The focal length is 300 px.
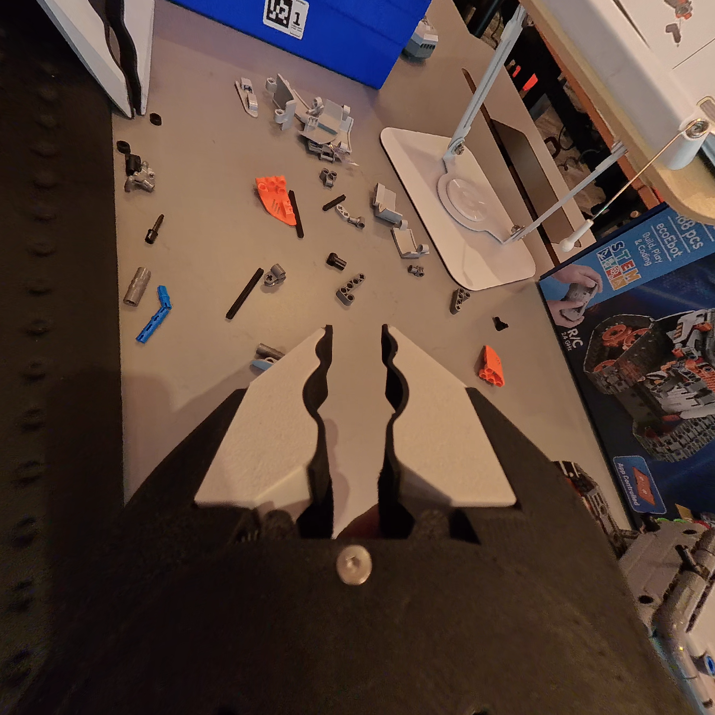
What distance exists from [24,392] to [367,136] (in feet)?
1.234

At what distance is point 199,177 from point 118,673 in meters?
0.276

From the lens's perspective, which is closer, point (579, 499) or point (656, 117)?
point (579, 499)

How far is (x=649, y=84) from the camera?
0.195 metres

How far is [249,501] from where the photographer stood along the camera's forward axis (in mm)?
63

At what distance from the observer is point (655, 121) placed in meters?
0.202

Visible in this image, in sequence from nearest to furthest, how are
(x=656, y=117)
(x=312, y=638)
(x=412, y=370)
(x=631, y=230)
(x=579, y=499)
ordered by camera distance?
1. (x=312, y=638)
2. (x=579, y=499)
3. (x=412, y=370)
4. (x=656, y=117)
5. (x=631, y=230)

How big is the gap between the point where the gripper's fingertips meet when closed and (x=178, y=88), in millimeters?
275

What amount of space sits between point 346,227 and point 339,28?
231 millimetres

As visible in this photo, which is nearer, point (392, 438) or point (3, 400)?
point (392, 438)

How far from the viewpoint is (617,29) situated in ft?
0.643

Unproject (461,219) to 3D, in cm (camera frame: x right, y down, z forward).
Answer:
(12.3, -16.2, 35.3)

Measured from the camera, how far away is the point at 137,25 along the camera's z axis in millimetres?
190

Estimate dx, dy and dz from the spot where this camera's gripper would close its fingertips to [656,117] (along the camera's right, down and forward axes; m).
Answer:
(0.199, -0.146, 0.048)

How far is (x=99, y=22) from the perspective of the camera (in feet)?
0.583

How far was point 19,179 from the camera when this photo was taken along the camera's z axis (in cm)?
15.7

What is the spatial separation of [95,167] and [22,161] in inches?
1.24

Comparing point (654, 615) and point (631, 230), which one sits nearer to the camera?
point (654, 615)

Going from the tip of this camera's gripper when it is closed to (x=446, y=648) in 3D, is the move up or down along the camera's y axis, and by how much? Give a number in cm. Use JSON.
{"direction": "down", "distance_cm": 5.5}

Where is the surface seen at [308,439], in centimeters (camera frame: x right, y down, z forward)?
(-1.2, 2.1, 7.6)

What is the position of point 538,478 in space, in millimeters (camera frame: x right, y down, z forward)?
(41, 27, 68)

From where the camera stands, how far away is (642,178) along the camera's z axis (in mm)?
1243

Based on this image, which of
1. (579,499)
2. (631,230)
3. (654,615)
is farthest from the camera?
(631,230)

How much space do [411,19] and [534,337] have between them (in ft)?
1.204

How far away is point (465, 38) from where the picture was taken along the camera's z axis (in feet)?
1.968

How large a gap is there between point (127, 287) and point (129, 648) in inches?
7.67

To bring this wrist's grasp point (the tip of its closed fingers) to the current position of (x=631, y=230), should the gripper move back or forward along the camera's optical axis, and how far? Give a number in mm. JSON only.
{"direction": "forward", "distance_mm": 153}
